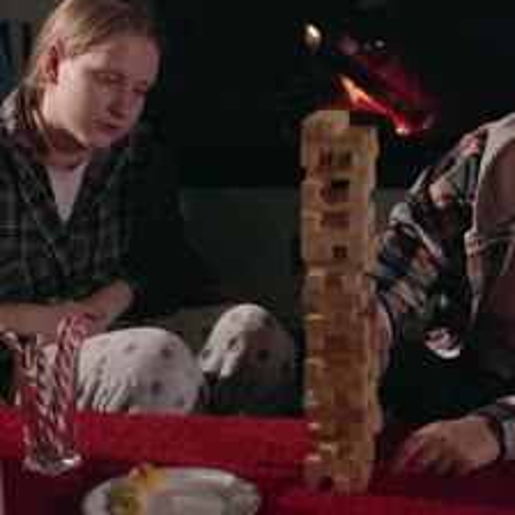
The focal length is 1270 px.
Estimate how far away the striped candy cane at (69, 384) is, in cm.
148.2
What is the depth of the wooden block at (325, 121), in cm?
132.2
